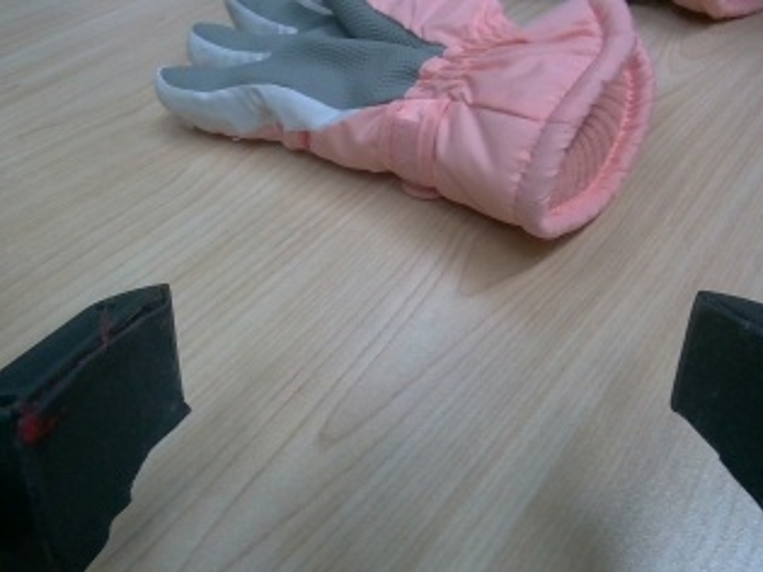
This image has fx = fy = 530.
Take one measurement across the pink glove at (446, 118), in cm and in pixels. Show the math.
Actual span ≈ 18.0 cm
Edges: (182, 118), (647, 118)
Span in pixels = 647 - 182 = 465 px
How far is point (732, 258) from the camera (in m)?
0.16
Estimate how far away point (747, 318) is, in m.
0.08
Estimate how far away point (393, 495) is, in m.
0.12
